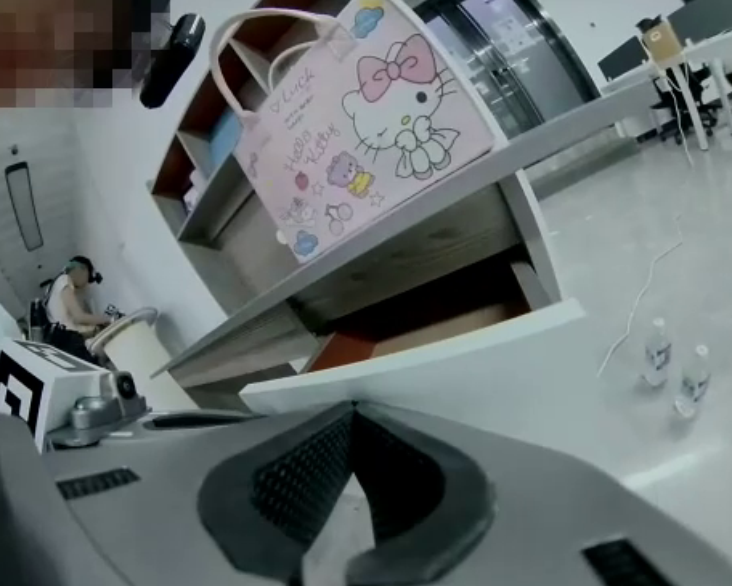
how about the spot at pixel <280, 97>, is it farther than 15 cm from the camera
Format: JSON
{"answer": true}
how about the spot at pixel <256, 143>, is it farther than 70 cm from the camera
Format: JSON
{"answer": false}
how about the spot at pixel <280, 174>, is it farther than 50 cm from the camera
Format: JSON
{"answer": false}
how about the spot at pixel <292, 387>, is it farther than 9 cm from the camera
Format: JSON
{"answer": true}
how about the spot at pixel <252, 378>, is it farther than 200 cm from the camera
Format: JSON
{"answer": false}
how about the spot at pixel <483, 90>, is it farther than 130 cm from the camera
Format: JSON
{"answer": true}
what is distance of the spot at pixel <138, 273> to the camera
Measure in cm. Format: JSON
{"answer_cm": 125.7}
